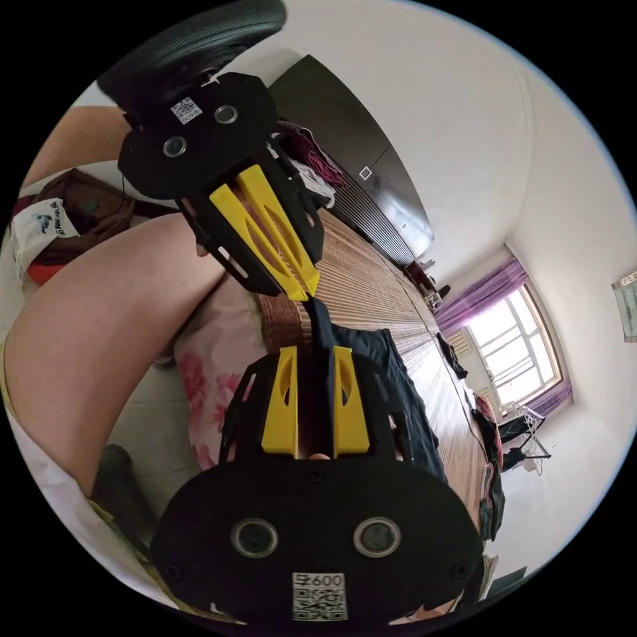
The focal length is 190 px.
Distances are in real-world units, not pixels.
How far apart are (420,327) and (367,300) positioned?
0.870 metres

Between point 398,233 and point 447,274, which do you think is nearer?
point 398,233

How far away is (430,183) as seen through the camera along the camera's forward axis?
1750mm

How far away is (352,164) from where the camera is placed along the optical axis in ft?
4.211

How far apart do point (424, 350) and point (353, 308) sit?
79.5 cm

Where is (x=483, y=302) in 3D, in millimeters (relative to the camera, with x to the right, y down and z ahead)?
(4963, -740, 4376)

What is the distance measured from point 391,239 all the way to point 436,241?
1.361 metres

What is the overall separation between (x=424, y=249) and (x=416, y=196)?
1448mm

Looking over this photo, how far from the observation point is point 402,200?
1.859 m

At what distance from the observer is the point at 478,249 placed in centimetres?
375.6

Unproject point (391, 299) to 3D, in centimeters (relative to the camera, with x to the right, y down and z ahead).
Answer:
(48.0, -18.4, 118.4)

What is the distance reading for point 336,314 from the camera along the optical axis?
54.9 cm

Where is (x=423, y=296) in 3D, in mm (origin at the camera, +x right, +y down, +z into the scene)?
(1956, -570, 3187)

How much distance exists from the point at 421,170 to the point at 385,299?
6.305ft

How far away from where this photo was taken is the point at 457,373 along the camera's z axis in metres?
1.857

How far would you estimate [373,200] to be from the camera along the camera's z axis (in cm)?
171.3

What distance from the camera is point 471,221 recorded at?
8.809ft

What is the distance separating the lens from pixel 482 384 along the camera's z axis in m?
4.321

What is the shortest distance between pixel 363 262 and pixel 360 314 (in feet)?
2.050

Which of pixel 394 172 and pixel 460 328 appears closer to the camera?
pixel 394 172

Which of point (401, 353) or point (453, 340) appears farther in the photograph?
point (453, 340)

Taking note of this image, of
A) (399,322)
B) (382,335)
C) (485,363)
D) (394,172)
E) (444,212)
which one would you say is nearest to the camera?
(382,335)

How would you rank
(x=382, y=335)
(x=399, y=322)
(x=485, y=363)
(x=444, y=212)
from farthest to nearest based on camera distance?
(x=485, y=363)
(x=444, y=212)
(x=399, y=322)
(x=382, y=335)
